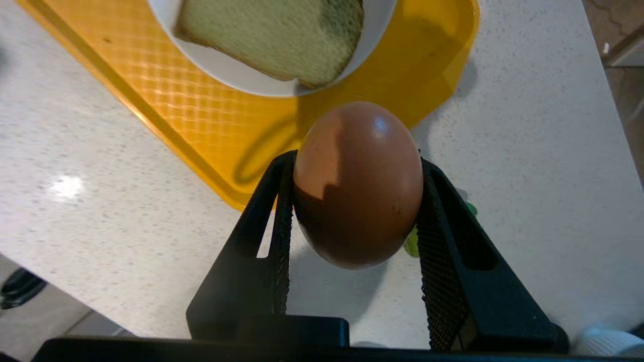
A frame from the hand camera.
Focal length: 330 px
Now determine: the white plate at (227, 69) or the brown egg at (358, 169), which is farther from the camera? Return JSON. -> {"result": "white plate"}
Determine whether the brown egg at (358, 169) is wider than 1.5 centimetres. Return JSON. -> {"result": true}
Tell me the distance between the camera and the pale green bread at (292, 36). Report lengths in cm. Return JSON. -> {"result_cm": 25.6}
